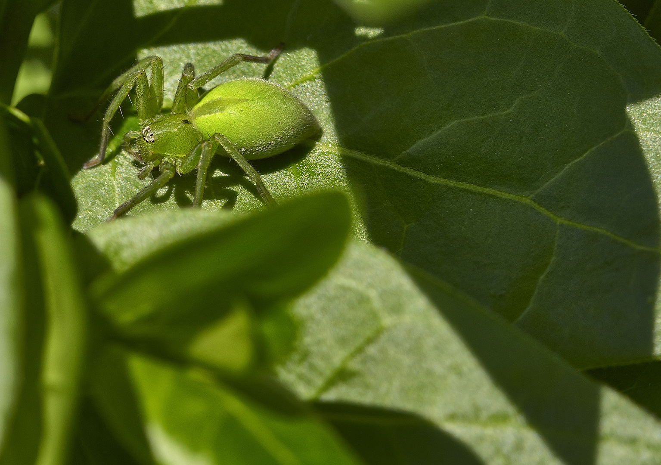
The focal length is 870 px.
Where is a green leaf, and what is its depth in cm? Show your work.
Location: (218, 278)
Edges: (100, 308), (343, 244)
Apparent size = √((343 − 100)² + (308 − 244)²) = 251 px
True size ≈ 1.6 cm
Depth = focal length × true size ÷ apparent size = 870 × 1.6 ÷ 251 = 5.5 cm
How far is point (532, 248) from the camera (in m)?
0.080
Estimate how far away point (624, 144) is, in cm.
8.1
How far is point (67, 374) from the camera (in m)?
0.053
